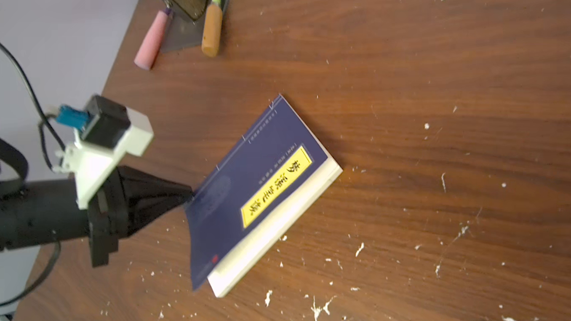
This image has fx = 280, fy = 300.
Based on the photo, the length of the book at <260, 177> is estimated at 20.9 centimetres.
